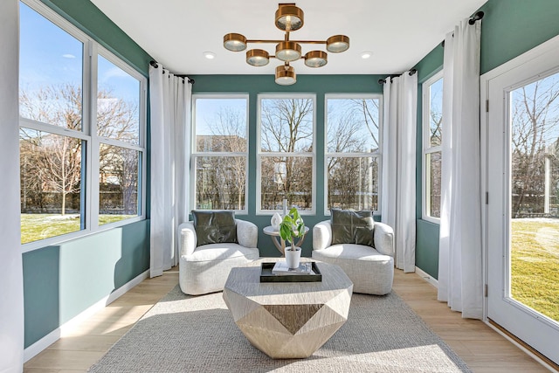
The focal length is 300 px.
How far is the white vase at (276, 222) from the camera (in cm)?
358.3
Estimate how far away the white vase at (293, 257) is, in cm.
228.3
